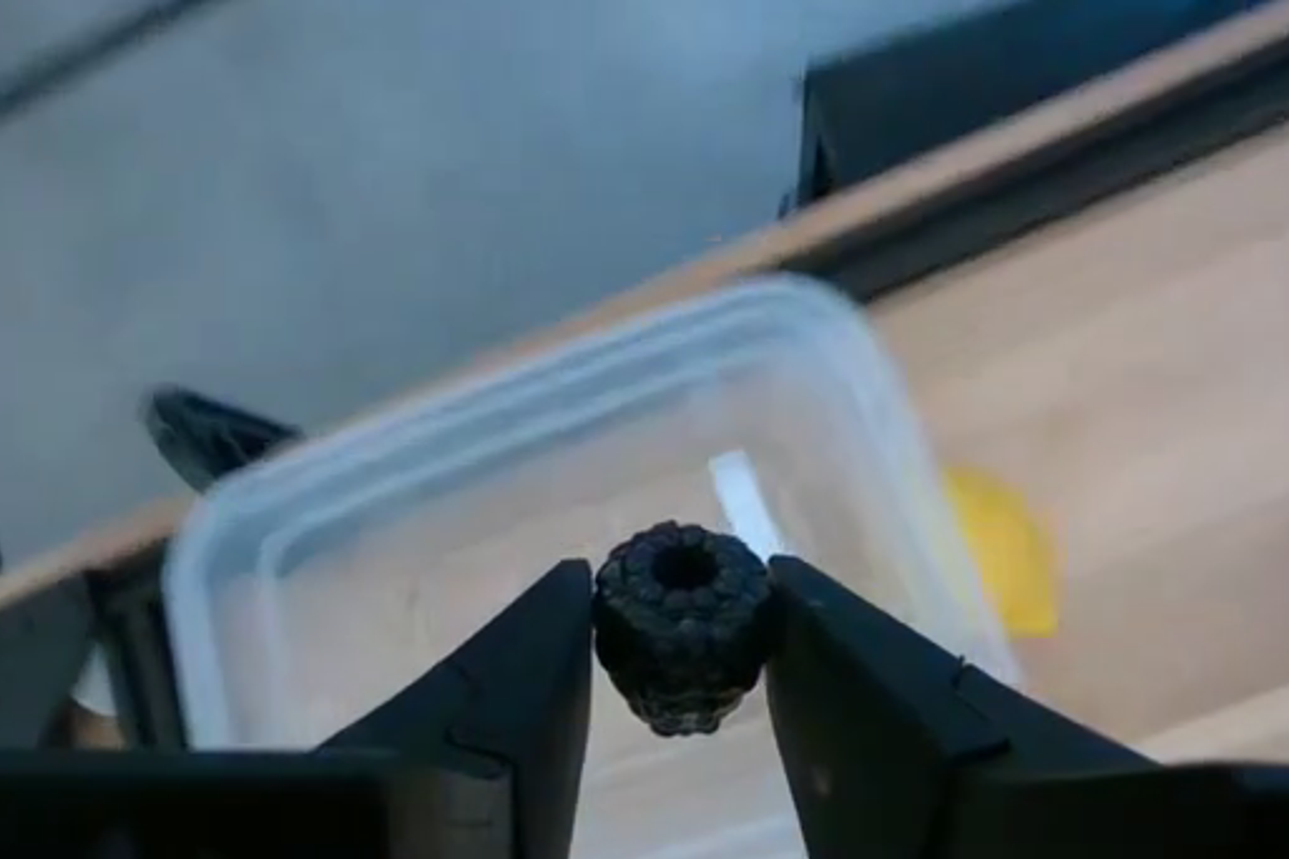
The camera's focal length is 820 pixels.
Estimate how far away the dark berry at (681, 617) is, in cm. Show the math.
Physical span ≈ 2.6 cm
Edges: (673, 735), (688, 524)
Apparent span = √((688 − 673)² + (735 − 524)²) = 212 px
Depth = focal length × physical span / apparent span = 820 × 2.6 / 212 = 10.1 cm
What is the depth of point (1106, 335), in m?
0.24
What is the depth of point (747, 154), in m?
1.15
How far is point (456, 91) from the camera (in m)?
1.26
